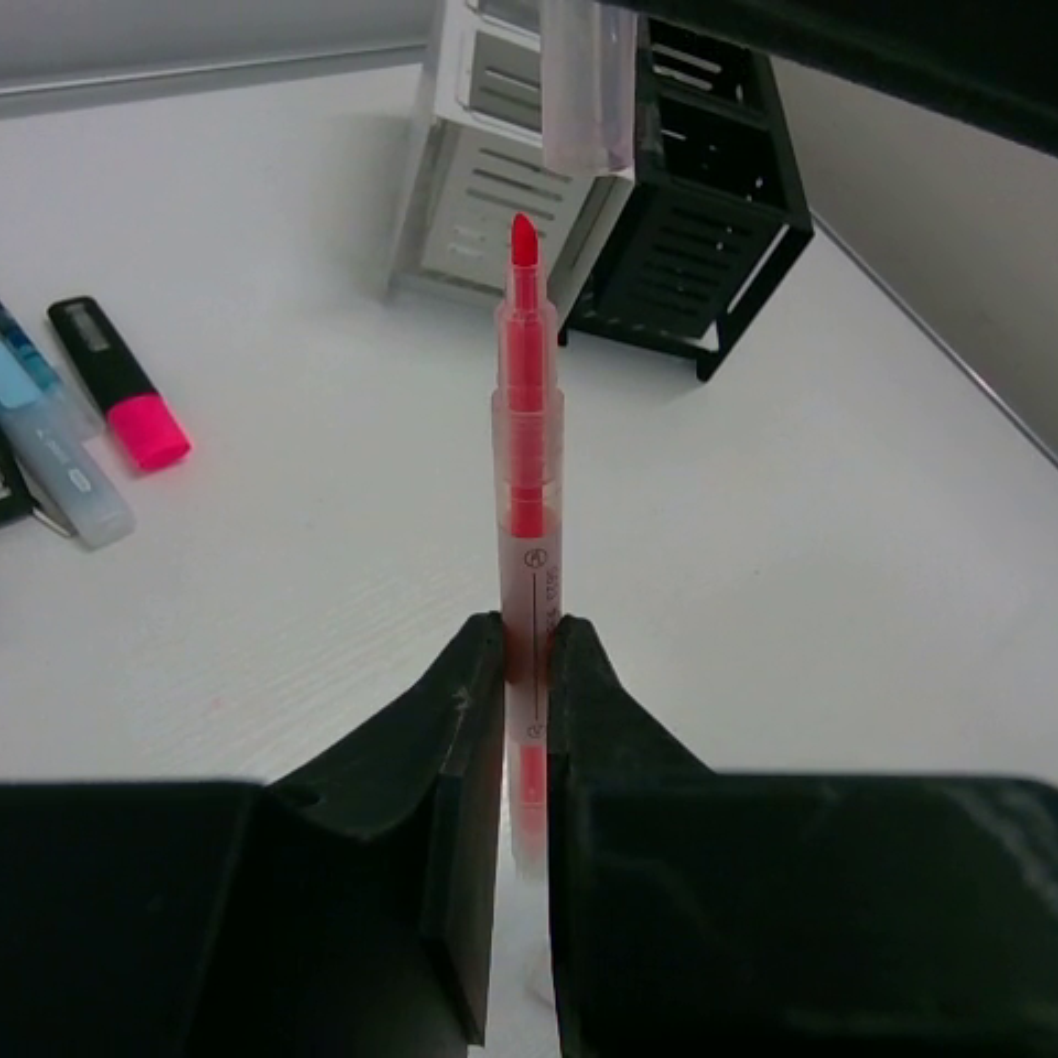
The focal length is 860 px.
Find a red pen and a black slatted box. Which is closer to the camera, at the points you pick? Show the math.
Red pen: at (527, 406), depth ≈ 11.5 cm
Black slatted box: at (710, 232), depth ≈ 47.7 cm
Compare the depths: 11.5 < 47.7
Closer: red pen
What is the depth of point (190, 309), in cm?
45.9
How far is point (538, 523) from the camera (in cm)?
12.6
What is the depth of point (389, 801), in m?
0.072
